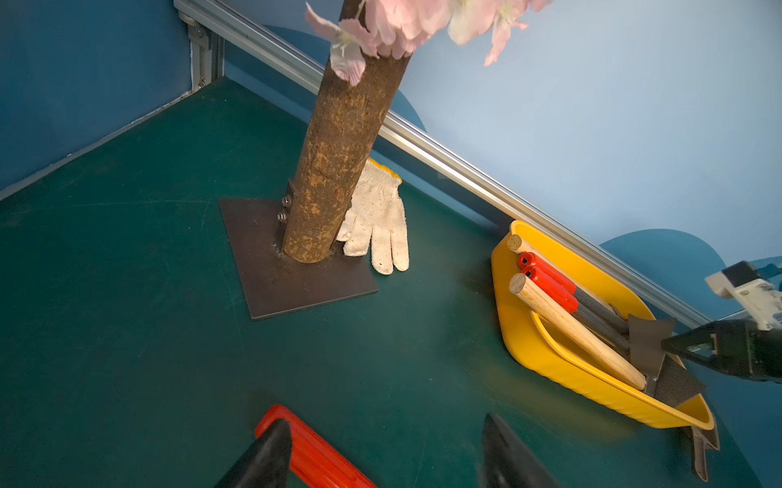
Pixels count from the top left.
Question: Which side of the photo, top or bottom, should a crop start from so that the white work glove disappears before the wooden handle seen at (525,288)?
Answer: top

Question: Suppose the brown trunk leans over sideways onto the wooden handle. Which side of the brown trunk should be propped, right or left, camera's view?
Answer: right

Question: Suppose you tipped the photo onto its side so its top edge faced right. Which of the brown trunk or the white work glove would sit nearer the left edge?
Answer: the white work glove

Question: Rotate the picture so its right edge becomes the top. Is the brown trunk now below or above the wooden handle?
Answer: below

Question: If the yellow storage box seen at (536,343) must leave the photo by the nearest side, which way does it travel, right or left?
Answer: right

